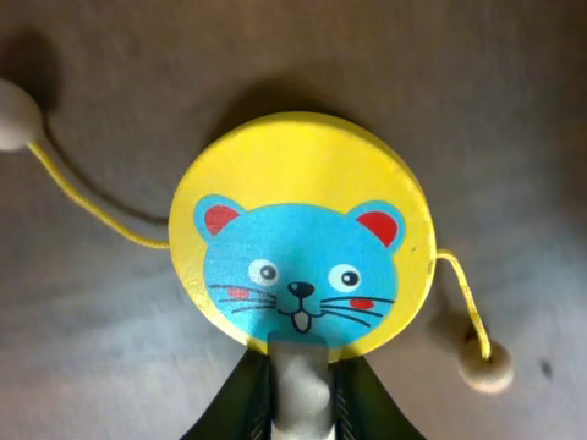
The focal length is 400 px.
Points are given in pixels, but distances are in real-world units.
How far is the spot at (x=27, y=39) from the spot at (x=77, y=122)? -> Approximately 16 mm.
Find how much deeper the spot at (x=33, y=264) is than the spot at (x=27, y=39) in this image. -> By about 23 mm.
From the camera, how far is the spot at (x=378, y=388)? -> Its depth is about 68 mm.
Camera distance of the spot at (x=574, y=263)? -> It's 82 mm away.
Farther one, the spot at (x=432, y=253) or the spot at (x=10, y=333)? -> Looks like the spot at (x=10, y=333).
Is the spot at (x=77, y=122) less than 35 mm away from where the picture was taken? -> nope
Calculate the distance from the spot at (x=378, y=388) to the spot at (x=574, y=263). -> Around 51 mm, point to point.
